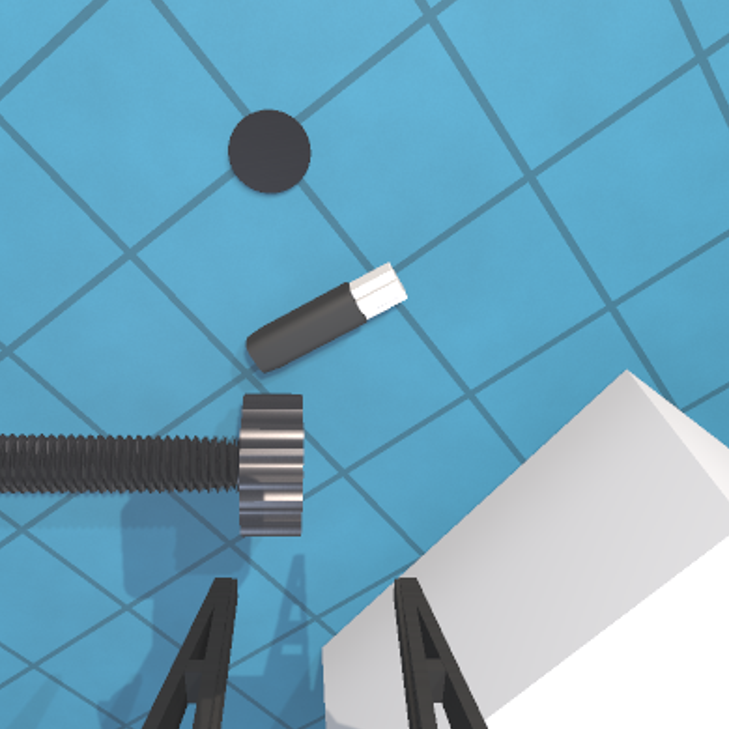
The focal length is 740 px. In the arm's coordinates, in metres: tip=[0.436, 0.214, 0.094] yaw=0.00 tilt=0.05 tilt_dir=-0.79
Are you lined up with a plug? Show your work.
Plug: at (324, 318)
Where the gripper would land: (302, 284)
Error right in the picture ≈ 0.006 m
Error up in the picture ≈ -0.007 m
Picture right, in the arm's axes = (cos(yaw), sin(yaw)) = (cos(0.00), sin(0.00)) = (1.000, 0.000)
Picture up, in the arm's axes = (-sin(yaw), cos(yaw)) = (0.000, 1.000)
Move = error right * picture right + error up * picture up = 0.006 * (1.000, 0.000) + (-0.007) * (0.000, 1.000) = (0.006, -0.007) m
Target = tip + move = (0.436, 0.214) + (0.006, -0.007) = (0.442, 0.207) m
Length of the move = sqrt(0.006^2 + (-0.007)^2) = 0.009 m
Lined up (within 0.02 m)? 0.009 < 0.02, so yes
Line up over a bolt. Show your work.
Bolt: at (161, 464)
Where the gripper would land: (302, 284)
Error right in the picture ≈ -0.047 m
Error up in the picture ≈ -0.052 m
Picture right, in the arm's axes = (cos(yaw), sin(yaw)) = (cos(0.00), sin(0.00)) = (1.000, 0.000)
Picture up, in the arm's axes = (-sin(yaw), cos(yaw)) = (0.000, 1.000)
Move = error right * picture right + error up * picture up = -0.047 * (1.000, 0.000) + (-0.052) * (0.000, 1.000) = (-0.047, -0.052) m
Target = tip + move = (0.436, 0.214) + (-0.047, -0.052) = (0.389, 0.162) m
Length of the move = sqrt((-0.047)^2 + (-0.052)^2) = 0.070 m
Already lined up (within 0.02 m)? 0.070 >= 0.02, so no
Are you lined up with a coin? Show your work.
Coin: at (270, 152)
Where the gripper would land: (302, 284)
Error right in the picture ≈ -0.010 m
Error up in the picture ≈ 0.044 m
Picture right, in the arm's axes = (cos(yaw), sin(yaw)) = (cos(0.00), sin(0.00)) = (1.000, 0.000)
Picture up, in the arm's axes = (-sin(yaw), cos(yaw)) = (0.000, 1.000)
Move = error right * picture right + error up * picture up = -0.010 * (1.000, 0.000) + 0.044 * (0.000, 1.000) = (-0.010, 0.044) m
Target = tip + move = (0.436, 0.214) + (-0.010, 0.044) = (0.426, 0.258) m
Length of the move = sqrt((-0.010)^2 + 0.044^2) = 0.045 m
Lined up (within 0.02 m)? 0.045 >= 0.02, so no
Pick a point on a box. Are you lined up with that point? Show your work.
Box: at (602, 614)
Where the gripper would land: (302, 284)
Error right in the picture ≈ 0.088 m
Error up in the picture ≈ -0.073 m
Picture right, in the arm's axes = (cos(yaw), sin(yaw)) = (cos(0.00), sin(0.00)) = (1.000, 0.000)
Picture up, in the arm's axes = (-sin(yaw), cos(yaw)) = (0.000, 1.000)
Move = error right * picture right + error up * picture up = 0.088 * (1.000, 0.000) + (-0.073) * (0.000, 1.000) = (0.088, -0.073) m
Target = tip + move = (0.436, 0.214) + (0.088, -0.073) = (0.524, 0.141) m
Length of the move = sqrt(0.088^2 + (-0.073)^2) = 0.114 m
Lined up (within 0.02 m)? 0.114 >= 0.02, so no
